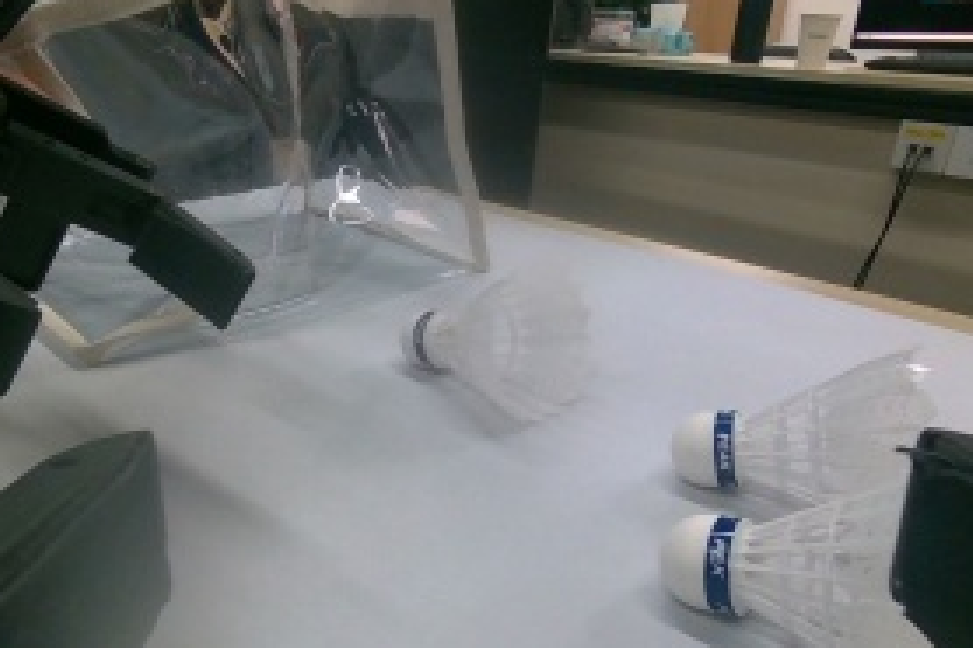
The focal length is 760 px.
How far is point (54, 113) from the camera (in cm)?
23.9
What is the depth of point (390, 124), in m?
0.416
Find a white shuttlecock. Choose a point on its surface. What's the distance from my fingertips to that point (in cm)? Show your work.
Where the fingertips would meet: pixel (521, 449), depth ≈ 11.2 cm
White shuttlecock: pixel (813, 450), depth ≈ 23.0 cm
Ahead = object depth - fingertip depth = 23.0 - 11.2 = 11.8 cm
Right of the fingertips ≈ 9.8 cm
Down from the fingertips ≈ 0.7 cm
Straight-line distance = √(ahead² + right² + down²) = √(11.8² + 9.8² + 0.7²) = 15.4 cm
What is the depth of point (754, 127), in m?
1.434
